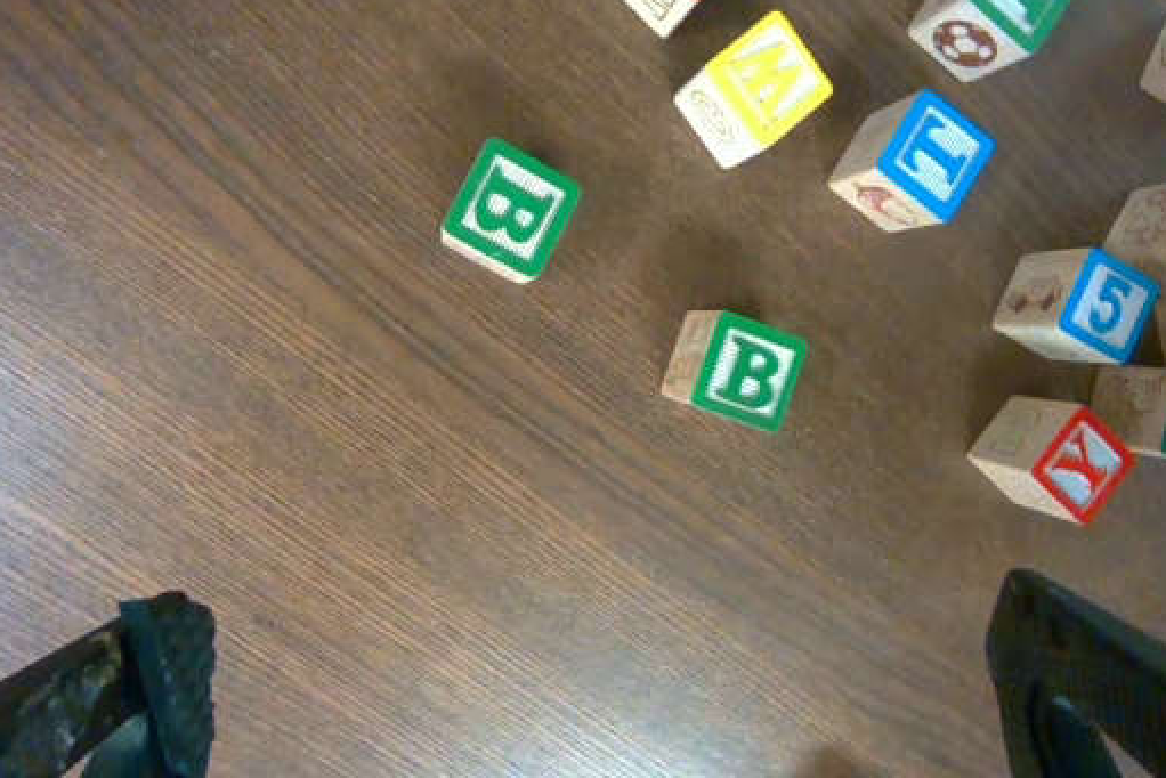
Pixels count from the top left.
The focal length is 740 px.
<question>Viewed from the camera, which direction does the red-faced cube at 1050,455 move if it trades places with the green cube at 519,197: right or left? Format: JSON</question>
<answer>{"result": "left"}</answer>
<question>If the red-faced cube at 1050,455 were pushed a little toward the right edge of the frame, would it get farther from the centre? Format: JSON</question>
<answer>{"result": "yes"}</answer>
